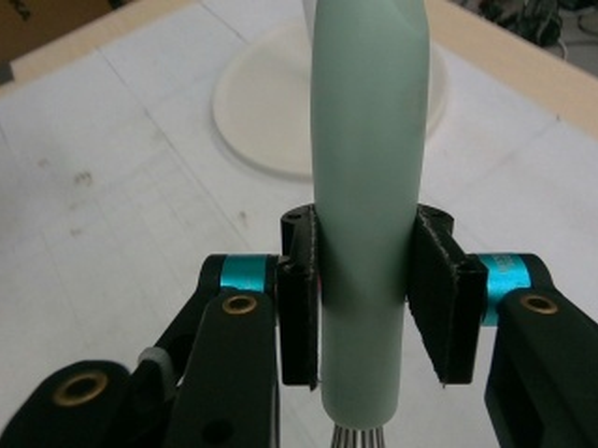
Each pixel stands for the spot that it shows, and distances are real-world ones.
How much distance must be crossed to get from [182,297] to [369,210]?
229 mm

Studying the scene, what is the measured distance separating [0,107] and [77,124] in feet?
0.347

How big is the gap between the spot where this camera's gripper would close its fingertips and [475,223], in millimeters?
196

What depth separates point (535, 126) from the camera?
0.308m

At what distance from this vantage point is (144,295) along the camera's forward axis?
291 mm

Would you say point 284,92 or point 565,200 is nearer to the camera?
point 565,200

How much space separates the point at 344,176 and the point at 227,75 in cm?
34.2

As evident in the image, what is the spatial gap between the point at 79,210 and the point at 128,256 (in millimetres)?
72

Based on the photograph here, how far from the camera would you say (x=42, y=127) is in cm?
40.8

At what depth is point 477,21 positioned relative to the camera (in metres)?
0.413

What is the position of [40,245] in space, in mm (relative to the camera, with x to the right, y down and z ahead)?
(-205, 17, 332)

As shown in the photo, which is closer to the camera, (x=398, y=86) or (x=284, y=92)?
(x=398, y=86)

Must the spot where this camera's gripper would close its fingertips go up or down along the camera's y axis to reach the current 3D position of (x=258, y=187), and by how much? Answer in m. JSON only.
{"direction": "up", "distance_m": 0.035}

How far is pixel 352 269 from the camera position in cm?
9.3

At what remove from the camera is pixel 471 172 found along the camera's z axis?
11.69 inches

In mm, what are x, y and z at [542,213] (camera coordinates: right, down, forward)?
(168, -7, 270)

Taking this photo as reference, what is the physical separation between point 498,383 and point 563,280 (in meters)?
0.216

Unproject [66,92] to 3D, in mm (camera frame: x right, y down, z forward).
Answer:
(-240, -136, 431)

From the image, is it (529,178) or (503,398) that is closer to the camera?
(503,398)

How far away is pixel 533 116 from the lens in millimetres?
314

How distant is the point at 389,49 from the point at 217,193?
10.57 inches

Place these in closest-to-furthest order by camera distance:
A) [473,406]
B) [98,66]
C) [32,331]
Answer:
[473,406]
[32,331]
[98,66]

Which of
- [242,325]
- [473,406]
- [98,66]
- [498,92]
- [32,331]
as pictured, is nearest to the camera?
[242,325]

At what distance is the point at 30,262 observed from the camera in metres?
0.325

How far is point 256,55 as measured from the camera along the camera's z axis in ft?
1.301

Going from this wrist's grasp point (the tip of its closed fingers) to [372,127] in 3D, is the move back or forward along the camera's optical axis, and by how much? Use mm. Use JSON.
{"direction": "back", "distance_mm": 35}

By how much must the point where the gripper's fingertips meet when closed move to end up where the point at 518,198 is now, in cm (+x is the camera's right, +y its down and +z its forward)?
(14.1, -2.4, 16.7)
